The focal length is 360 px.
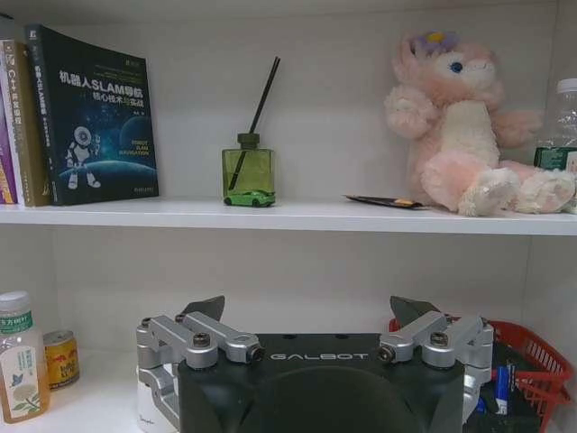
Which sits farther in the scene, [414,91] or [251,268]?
[251,268]

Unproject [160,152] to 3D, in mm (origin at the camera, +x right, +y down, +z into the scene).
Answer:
(-251, -132, 684)

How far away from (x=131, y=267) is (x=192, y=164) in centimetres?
25.6

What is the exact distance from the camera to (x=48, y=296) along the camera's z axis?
0.74 meters

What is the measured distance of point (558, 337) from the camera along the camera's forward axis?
55.2 cm

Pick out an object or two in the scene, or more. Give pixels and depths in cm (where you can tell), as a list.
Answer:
- red mesh basket [533, 356]
- tiny green toy car [250, 198]: 50.8 cm
- green diffuser bottle [248, 170]: 63.5 cm

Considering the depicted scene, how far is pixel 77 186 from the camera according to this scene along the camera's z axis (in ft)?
1.79

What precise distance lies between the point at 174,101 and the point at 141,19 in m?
0.15

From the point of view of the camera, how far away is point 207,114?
0.66 metres

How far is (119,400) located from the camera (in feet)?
2.01

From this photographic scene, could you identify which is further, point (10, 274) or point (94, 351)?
point (94, 351)

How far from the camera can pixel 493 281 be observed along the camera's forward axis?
0.66 metres

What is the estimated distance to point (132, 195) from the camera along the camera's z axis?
630 mm

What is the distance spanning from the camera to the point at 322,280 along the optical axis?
0.69 m

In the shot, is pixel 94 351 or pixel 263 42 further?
pixel 94 351

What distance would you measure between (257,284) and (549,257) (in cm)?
51.4

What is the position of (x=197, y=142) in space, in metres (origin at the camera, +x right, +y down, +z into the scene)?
(-0.175, -0.150, 0.675)

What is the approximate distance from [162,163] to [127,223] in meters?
0.25
